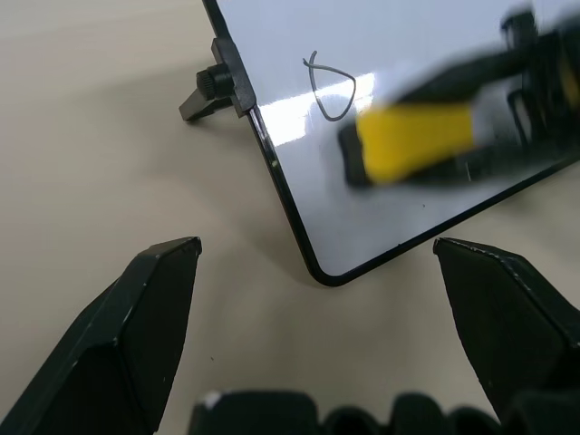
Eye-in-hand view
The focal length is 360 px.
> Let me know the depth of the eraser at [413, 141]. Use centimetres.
Around 15.4 cm.
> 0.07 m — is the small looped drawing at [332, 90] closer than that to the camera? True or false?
False.
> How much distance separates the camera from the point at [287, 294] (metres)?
Around 0.168 m.
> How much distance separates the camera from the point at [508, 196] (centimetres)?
Around 20.2 cm.
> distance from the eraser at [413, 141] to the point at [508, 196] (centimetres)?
Around 8.8 cm.
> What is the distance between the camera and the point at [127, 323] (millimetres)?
Around 62 mm.
